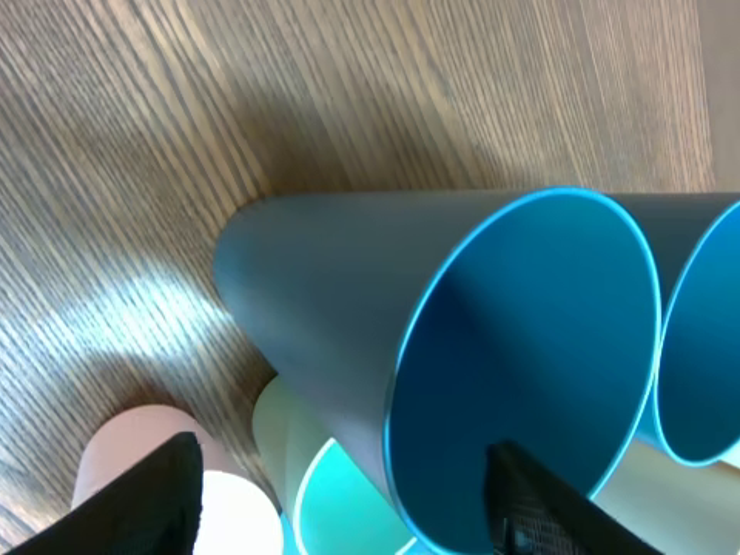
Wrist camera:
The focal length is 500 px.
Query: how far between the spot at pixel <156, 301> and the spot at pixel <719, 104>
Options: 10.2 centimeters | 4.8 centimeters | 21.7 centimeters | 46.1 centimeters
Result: 46.1 centimeters
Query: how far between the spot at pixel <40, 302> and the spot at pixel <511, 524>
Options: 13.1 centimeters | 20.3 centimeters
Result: 20.3 centimeters
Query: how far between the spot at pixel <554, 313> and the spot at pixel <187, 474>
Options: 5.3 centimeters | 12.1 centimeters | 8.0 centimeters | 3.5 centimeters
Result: 12.1 centimeters
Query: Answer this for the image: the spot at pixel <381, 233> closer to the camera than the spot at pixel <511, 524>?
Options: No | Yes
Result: No
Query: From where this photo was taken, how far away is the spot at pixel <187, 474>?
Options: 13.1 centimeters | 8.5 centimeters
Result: 8.5 centimeters
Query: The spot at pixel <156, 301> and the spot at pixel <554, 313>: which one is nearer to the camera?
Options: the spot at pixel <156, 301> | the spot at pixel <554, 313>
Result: the spot at pixel <554, 313>
